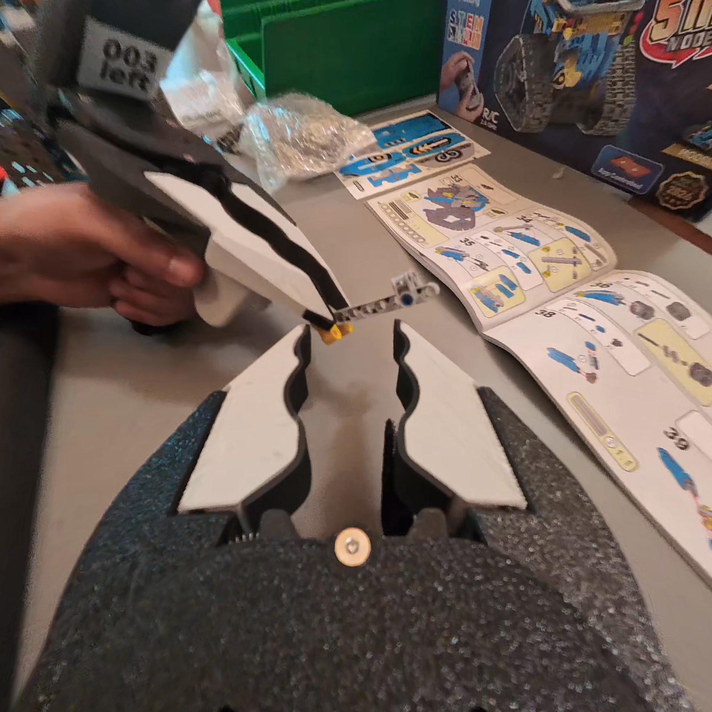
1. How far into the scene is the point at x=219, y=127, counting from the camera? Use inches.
The depth is 15.9 inches.
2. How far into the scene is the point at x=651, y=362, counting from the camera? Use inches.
The depth is 7.2 inches.
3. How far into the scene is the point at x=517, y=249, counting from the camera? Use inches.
The depth is 9.1 inches.
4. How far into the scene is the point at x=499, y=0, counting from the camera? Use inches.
The depth is 11.0 inches.
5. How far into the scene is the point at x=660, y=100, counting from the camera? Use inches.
The depth is 9.1 inches.
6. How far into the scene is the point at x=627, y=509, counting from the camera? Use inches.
The depth is 6.1 inches.
